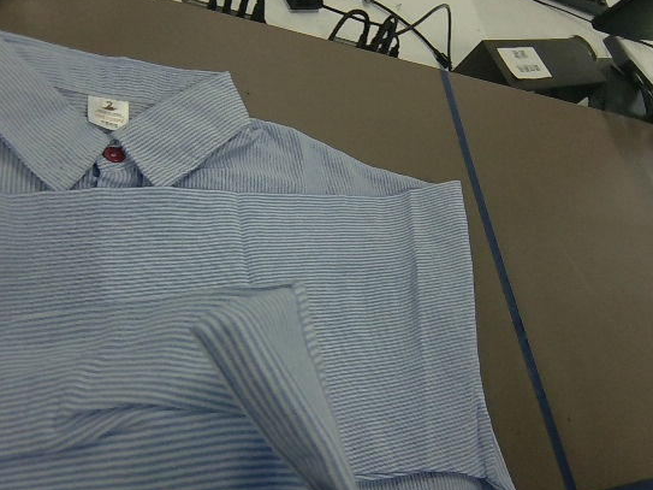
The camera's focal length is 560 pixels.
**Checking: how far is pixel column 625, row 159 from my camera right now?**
66.4 centimeters

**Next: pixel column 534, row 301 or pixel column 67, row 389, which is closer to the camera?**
pixel column 67, row 389

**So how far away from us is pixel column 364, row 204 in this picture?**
43.0 centimeters

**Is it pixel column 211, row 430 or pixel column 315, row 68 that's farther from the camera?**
pixel column 315, row 68

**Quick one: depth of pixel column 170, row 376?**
29.8 centimeters

